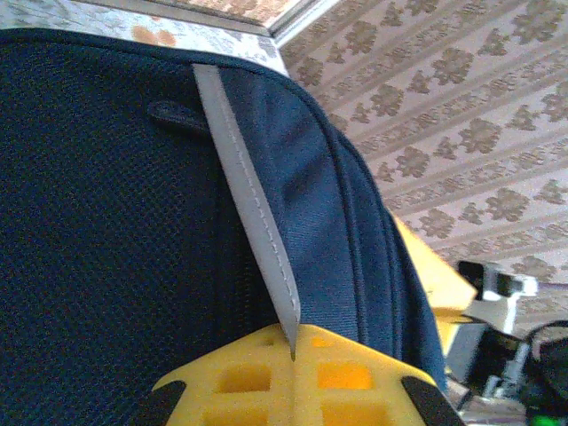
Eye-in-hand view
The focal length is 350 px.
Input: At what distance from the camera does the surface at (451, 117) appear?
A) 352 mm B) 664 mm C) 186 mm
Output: B) 664 mm
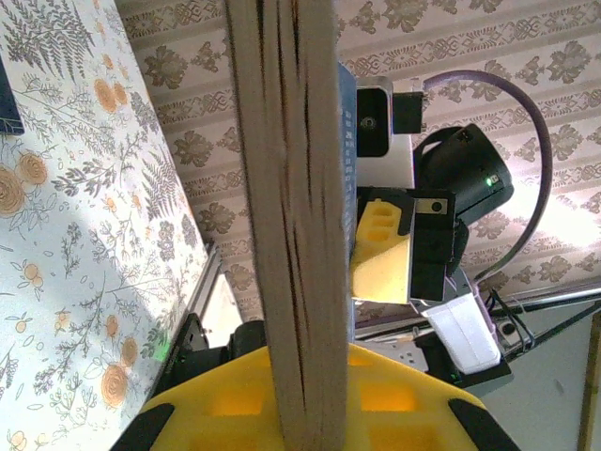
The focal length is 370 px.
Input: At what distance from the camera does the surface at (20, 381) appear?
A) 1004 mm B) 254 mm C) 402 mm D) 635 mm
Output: B) 254 mm
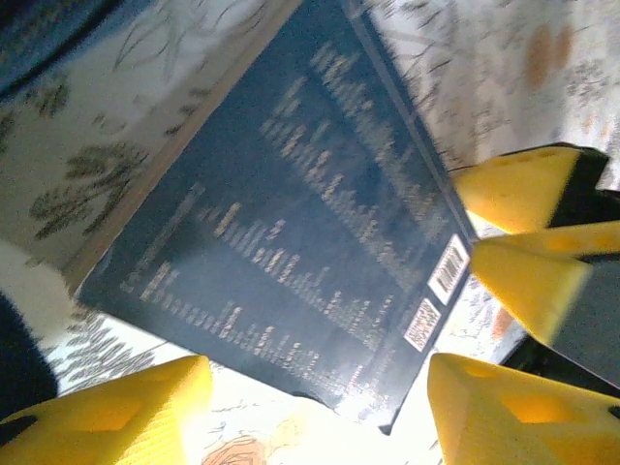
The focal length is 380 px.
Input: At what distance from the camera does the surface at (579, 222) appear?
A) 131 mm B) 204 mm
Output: B) 204 mm
